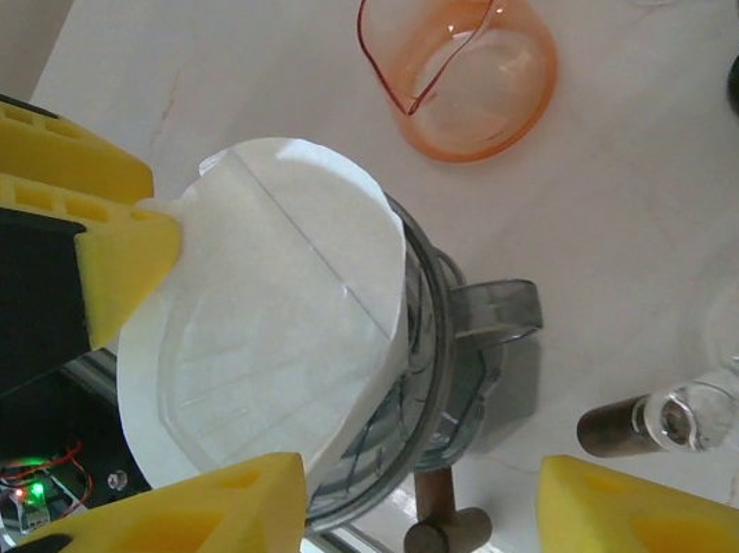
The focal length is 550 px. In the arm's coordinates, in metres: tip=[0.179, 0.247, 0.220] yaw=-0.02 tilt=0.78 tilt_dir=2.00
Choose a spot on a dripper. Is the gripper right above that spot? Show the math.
Dripper: at (438, 369)
Spot straight below the gripper: (577, 431)
Error right in the picture ≈ -0.012 m
Error up in the picture ≈ 0.022 m
Picture right, in the arm's axes = (cos(yaw), sin(yaw)) = (cos(-0.02), sin(-0.02)) = (1.000, -0.020)
Picture up, in the arm's axes = (-sin(yaw), cos(yaw)) = (0.020, 1.000)
Move = error right × picture right + error up × picture up = -0.012 × (1.000, -0.020) + 0.022 × (0.020, 1.000) = (-0.012, 0.022) m
Goal = tip + move = (0.179, 0.247) + (-0.012, 0.022) = (0.167, 0.269) m
Length of the move = √((-0.012)² + 0.022²) = 0.025 m
Lined up (within 0.02 m)? 0.025 ≥ 0.02, so no
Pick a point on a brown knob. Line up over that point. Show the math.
Brown knob: at (446, 535)
Spot straight below the gripper: (577, 431)
Error right in the picture ≈ -0.041 m
Error up in the picture ≈ -0.037 m
Picture right, in the arm's axes = (cos(yaw), sin(yaw)) = (cos(-0.02), sin(-0.02)) = (1.000, -0.020)
Picture up, in the arm's axes = (-sin(yaw), cos(yaw)) = (0.020, 1.000)
Move = error right × picture right + error up × picture up = -0.041 × (1.000, -0.020) + (-0.037) × (0.020, 1.000) = (-0.042, -0.036) m
Goal = tip + move = (0.179, 0.247) + (-0.042, -0.036) = (0.137, 0.211) m
Length of the move = √((-0.042)² + (-0.036)²) = 0.055 m
Lined up before moving (within 0.02 m)? 0.055 ≥ 0.02, so no
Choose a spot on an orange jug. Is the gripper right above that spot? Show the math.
Orange jug: at (458, 65)
Spot straight below the gripper: (577, 431)
Error right in the picture ≈ -0.061 m
Error up in the picture ≈ 0.227 m
Picture right, in the arm's axes = (cos(yaw), sin(yaw)) = (cos(-0.02), sin(-0.02)) = (1.000, -0.020)
Picture up, in the arm's axes = (-sin(yaw), cos(yaw)) = (0.020, 1.000)
Move = error right × picture right + error up × picture up = -0.061 × (1.000, -0.020) + 0.227 × (0.020, 1.000) = (-0.056, 0.228) m
Goal = tip + move = (0.179, 0.247) + (-0.056, 0.228) = (0.123, 0.475) m
Length of the move = √((-0.056)² + 0.228²) = 0.235 m
Lined up (within 0.02 m)? 0.235 ≥ 0.02, so no
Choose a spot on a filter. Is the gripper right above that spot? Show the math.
Filter: at (270, 314)
Spot straight below the gripper: (577, 431)
Error right in the picture ≈ -0.069 m
Error up in the picture ≈ 0.041 m
Picture right, in the arm's axes = (cos(yaw), sin(yaw)) = (cos(-0.02), sin(-0.02)) = (1.000, -0.020)
Picture up, in the arm's axes = (-sin(yaw), cos(yaw)) = (0.020, 1.000)
Move = error right × picture right + error up × picture up = -0.069 × (1.000, -0.020) + 0.041 × (0.020, 1.000) = (-0.068, 0.042) m
Goal = tip + move = (0.179, 0.247) + (-0.068, 0.042) = (0.111, 0.289) m
Length of the move = √((-0.068)² + 0.042²) = 0.080 m
Lined up (within 0.02 m)? 0.080 ≥ 0.02, so no
